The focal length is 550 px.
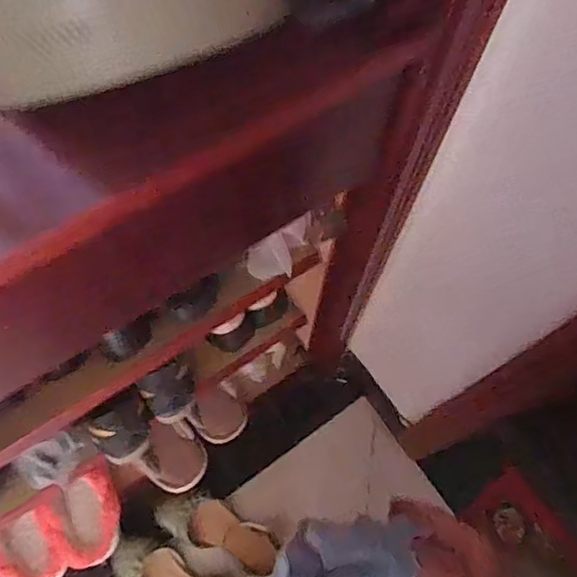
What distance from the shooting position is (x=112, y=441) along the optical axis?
0.74m

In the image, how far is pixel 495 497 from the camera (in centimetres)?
112.1

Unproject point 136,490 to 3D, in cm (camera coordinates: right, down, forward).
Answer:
(-27.9, 36.4, 104.0)

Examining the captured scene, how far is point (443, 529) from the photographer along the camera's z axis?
0.49m

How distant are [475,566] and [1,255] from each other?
16.62 inches

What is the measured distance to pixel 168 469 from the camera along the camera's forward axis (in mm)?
952

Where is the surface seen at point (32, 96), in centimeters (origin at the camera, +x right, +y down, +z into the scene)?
(-13.1, -9.8, 26.8)

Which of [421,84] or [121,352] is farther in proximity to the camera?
[121,352]

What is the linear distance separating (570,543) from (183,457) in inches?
30.77

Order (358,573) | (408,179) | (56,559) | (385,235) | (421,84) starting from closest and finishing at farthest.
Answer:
(421,84) → (358,573) → (408,179) → (385,235) → (56,559)

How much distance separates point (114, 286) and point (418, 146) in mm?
331

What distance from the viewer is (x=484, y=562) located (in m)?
0.47

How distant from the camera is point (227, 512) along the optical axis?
1047mm

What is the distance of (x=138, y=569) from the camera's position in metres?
1.00

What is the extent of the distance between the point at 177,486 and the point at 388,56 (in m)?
0.82

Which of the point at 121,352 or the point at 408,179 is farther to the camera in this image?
the point at 121,352

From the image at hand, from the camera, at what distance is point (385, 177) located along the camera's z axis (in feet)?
1.55

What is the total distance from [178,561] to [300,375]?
1.330 ft

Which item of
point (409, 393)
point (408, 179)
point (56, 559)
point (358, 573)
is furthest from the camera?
point (409, 393)

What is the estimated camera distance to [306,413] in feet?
3.92

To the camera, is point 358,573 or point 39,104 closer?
point 39,104

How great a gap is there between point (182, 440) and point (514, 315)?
23.09 inches

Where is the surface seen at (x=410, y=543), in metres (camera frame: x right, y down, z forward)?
(0.098, 0.202, 0.466)
